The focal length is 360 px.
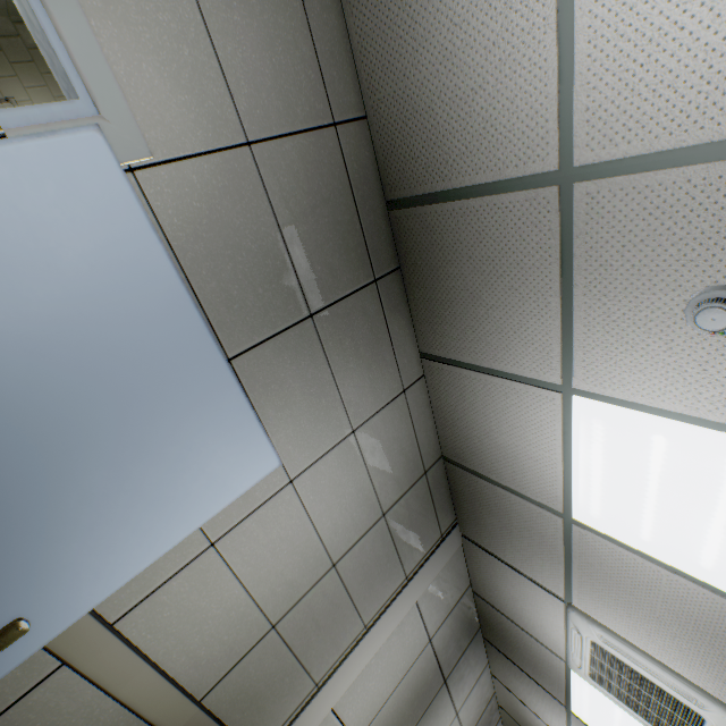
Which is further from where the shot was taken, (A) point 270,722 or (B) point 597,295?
(A) point 270,722

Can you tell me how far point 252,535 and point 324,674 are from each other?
58.9 inches

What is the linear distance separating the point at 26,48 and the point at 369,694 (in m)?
7.94

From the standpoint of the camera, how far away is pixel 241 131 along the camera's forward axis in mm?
1529

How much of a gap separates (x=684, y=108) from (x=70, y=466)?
7.33ft

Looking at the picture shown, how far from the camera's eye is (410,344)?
98.2 inches

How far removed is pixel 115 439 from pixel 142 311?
0.47m

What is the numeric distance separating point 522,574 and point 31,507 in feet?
10.9

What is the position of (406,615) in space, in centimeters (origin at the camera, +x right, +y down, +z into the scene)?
(39, 223, 321)

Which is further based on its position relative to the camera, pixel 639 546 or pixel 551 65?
pixel 639 546

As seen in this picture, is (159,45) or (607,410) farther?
(607,410)

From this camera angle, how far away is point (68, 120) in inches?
46.0

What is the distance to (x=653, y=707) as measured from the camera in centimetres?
254

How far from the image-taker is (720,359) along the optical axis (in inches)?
51.6

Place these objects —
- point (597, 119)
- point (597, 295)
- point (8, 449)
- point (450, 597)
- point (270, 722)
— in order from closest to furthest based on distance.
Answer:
point (8, 449) < point (597, 119) < point (597, 295) < point (270, 722) < point (450, 597)

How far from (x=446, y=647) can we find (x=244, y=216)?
14.9 ft

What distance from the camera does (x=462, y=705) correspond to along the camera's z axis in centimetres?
450

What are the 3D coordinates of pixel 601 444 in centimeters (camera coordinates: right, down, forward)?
(122, 41, 185)

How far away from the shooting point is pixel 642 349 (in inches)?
58.4

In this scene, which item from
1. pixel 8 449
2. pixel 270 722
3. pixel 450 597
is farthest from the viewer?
pixel 450 597

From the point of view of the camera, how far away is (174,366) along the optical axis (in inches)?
54.7

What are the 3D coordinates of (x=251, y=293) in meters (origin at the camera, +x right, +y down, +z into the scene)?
(-0.52, -0.33, 1.70)

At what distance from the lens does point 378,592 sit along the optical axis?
285cm
